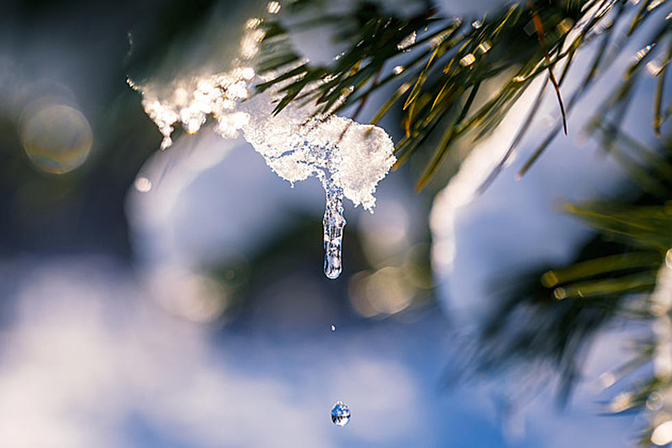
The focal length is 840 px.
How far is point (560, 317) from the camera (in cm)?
25.1
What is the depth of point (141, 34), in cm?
14.0
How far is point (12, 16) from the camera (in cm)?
13.8
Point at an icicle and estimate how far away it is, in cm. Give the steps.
Pixel: (333, 230)
Edges: (332, 278), (334, 185)
Span in pixels = √((334 − 332)² + (278 − 185)²) = 93 px
Physical span ≈ 2.1 cm
Distance = focal length × physical span ÷ span in pixels = 840 × 2.1 ÷ 93 = 19.0 cm
